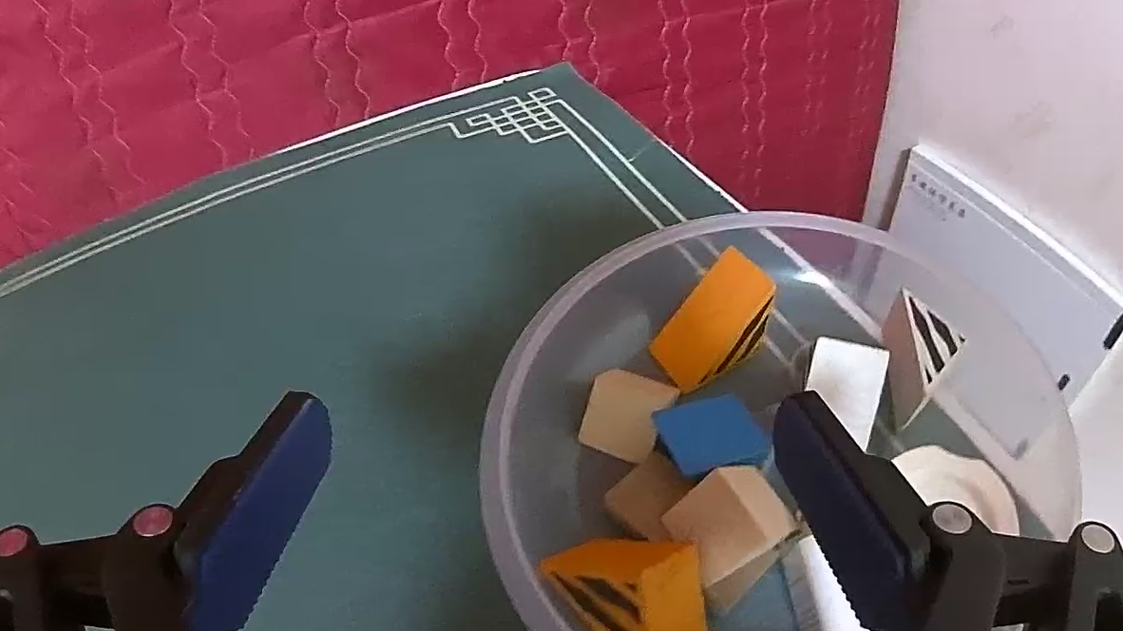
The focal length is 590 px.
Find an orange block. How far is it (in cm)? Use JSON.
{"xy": [710, 319], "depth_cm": 23.0}
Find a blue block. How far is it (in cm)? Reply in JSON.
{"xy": [714, 433], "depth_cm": 19.3}
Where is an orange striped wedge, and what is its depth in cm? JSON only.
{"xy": [634, 604], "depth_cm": 13.7}
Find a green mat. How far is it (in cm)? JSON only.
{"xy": [173, 353], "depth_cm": 26.4}
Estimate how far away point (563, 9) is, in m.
0.465
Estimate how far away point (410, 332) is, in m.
0.270
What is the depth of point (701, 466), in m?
0.182
